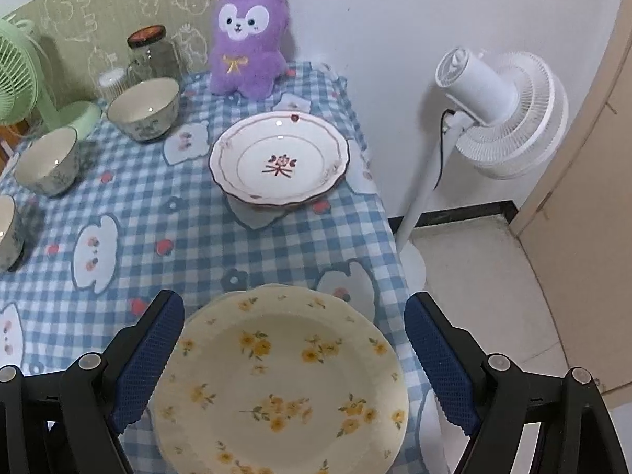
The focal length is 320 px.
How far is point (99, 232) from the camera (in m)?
0.38
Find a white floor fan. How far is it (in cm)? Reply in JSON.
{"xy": [509, 120], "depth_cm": 50.0}
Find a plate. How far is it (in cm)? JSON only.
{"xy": [274, 158], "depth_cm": 43.5}
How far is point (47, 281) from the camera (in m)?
0.33
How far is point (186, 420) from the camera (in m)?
0.21
